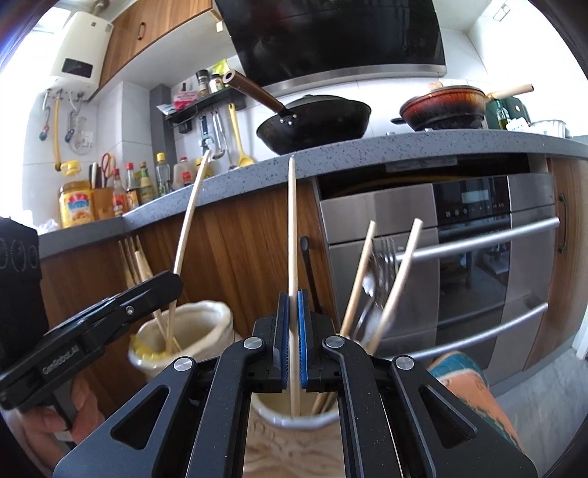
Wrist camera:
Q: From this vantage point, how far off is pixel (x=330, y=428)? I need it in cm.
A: I'd say 8.5 cm.
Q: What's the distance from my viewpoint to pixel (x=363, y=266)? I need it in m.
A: Somewhere near 0.143 m.
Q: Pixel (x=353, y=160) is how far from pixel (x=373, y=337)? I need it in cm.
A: It comes to 27.1 cm.
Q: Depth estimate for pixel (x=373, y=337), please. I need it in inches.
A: I'd estimate 4.6 in.
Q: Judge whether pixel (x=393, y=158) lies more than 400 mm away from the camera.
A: No.
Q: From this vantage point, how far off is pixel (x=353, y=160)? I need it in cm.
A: Around 31.6 cm.
